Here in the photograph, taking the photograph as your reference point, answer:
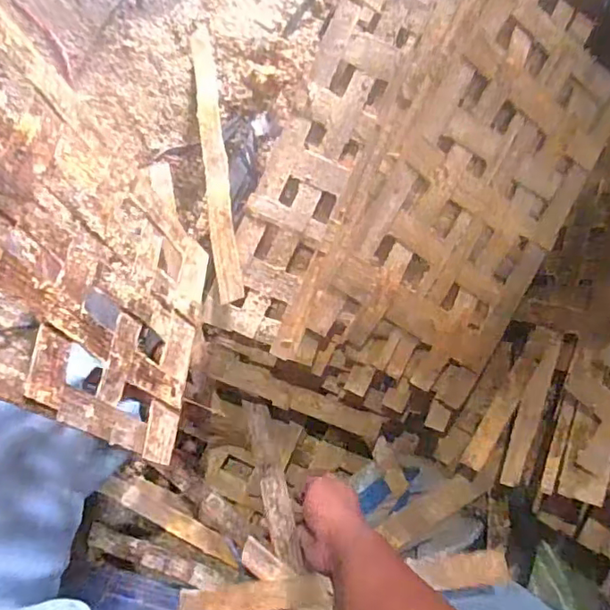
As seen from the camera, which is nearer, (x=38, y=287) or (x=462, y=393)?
(x=38, y=287)

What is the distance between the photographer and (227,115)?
75.5 cm

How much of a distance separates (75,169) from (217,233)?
23.9 centimetres

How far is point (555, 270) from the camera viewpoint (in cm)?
72.0

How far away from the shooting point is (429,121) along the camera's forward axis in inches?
23.91

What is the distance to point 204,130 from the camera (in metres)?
0.715

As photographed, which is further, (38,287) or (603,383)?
(603,383)

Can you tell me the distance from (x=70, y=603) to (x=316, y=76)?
1.873ft

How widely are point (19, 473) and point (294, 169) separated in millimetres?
410

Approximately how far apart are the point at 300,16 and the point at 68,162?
502 mm

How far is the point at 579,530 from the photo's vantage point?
26.12 inches

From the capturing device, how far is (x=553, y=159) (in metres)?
0.652

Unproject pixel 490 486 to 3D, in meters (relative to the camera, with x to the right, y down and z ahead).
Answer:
(0.233, 0.227, 0.694)

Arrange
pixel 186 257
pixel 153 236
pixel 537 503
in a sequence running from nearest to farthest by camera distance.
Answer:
1. pixel 153 236
2. pixel 186 257
3. pixel 537 503

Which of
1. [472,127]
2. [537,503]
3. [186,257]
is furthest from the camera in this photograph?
[537,503]

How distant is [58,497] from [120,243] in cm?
23.4

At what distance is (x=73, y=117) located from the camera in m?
0.411

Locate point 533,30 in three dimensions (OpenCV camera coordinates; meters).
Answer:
(0.260, -0.311, 0.634)

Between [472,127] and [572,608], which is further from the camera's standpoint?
[572,608]

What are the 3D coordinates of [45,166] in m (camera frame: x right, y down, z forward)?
(-0.178, -0.095, 0.385)

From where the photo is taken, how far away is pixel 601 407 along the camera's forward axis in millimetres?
616

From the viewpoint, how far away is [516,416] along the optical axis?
0.662m

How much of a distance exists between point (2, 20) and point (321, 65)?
36.9 centimetres
